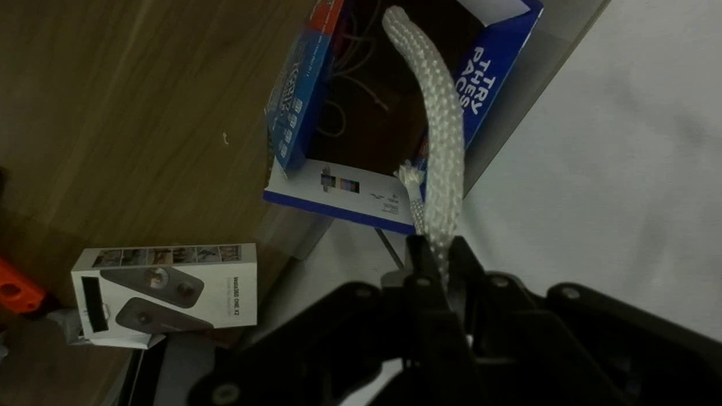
**the depth at the point at (600, 133)?**
331 mm.

**I want to know how far the point at (449, 173) is from the camera.**
164 mm.

**From the point at (449, 173), how far is the point at (471, 184)?**
279 mm.

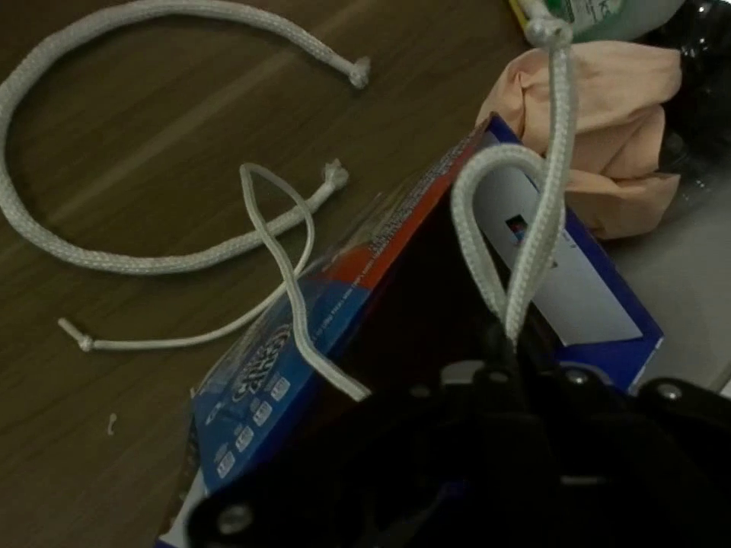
**the depth at the point at (649, 89)?**
448 mm.

**I want to know how far the box @ (342, 305) is from the camera.**
287 mm.

**From the point at (649, 89), how far is the box @ (342, 305)?**
340 mm.

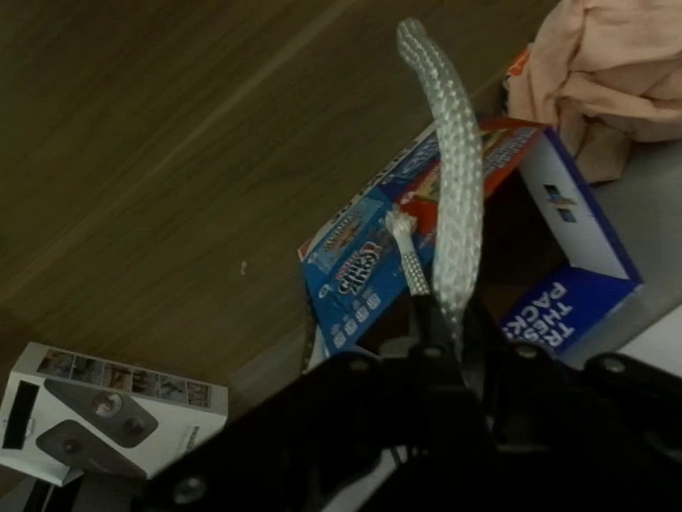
**the depth at the point at (526, 139)?**
375 mm.

**I want to know how far the point at (48, 153) is from the camera.**
525 mm.

**From the point at (287, 328), how far is the point at (526, 139)?**
388 mm.

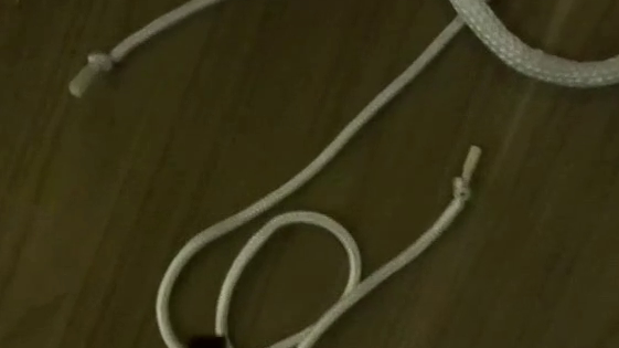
**the depth at the point at (484, 122)?**
430 mm.

**I want to know how far the point at (491, 4) is from the camera.**
430 mm.

**From the point at (35, 166), how far is the point at (484, 122)?**
230 mm.

